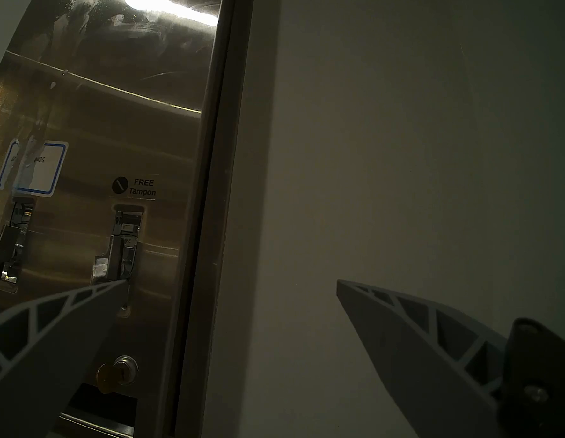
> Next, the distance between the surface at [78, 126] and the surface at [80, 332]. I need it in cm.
27.7 cm
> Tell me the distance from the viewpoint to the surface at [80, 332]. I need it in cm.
7.5 cm
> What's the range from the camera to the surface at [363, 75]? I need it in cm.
33.8 cm
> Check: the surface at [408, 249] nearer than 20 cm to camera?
No
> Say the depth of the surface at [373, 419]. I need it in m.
0.261 m
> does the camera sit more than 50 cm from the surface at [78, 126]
No
